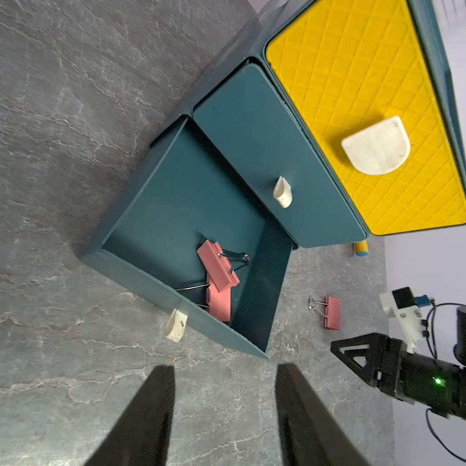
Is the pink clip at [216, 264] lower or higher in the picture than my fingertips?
Higher
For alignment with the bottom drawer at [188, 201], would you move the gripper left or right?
Left
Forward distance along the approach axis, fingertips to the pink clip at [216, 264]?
~17.2 centimeters
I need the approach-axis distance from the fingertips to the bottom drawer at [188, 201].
~21.2 centimeters
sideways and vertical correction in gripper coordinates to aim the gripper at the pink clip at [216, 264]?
0.5 centimeters to the left, then 7.0 centimeters down
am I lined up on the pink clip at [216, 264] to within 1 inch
No
